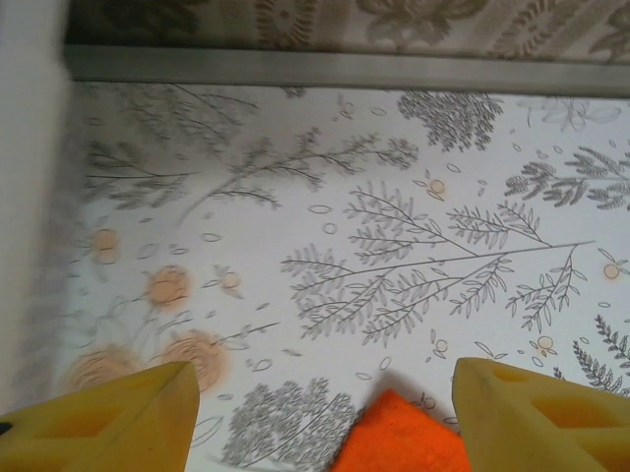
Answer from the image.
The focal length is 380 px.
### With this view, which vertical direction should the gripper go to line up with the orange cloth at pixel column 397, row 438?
down

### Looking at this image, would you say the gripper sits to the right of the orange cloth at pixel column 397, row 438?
no

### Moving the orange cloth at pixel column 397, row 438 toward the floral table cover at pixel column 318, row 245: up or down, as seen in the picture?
up

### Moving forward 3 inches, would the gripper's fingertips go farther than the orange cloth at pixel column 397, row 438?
yes

